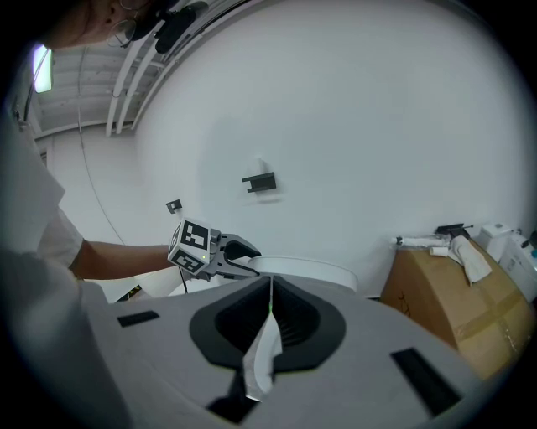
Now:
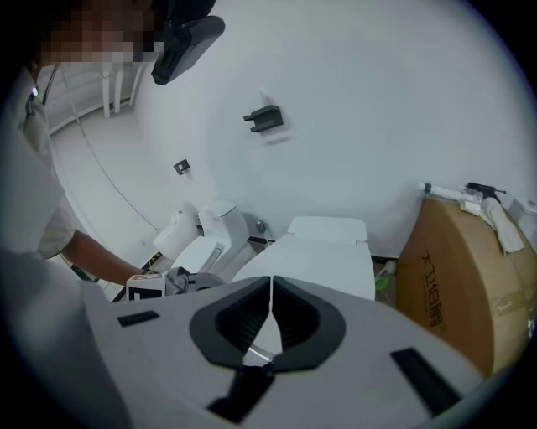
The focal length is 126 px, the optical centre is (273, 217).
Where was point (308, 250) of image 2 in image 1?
hidden
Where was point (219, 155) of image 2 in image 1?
[213, 204]
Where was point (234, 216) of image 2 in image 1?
hidden
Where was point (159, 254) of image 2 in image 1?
[138, 287]
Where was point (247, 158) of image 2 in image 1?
[241, 212]
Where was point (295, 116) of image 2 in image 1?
[287, 182]
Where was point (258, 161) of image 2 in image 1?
[250, 216]
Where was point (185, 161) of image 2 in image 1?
[178, 201]
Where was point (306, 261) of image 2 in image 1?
hidden
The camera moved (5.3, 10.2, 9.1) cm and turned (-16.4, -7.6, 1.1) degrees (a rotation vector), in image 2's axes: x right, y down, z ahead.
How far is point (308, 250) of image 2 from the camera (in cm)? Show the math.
Same point in image 1: hidden, so can't triangulate
Depth: about 55.2 cm
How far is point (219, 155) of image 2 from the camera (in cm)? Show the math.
Same point in image 1: (213, 204)
Lens distortion: too large to triangulate
Depth: about 88.4 cm
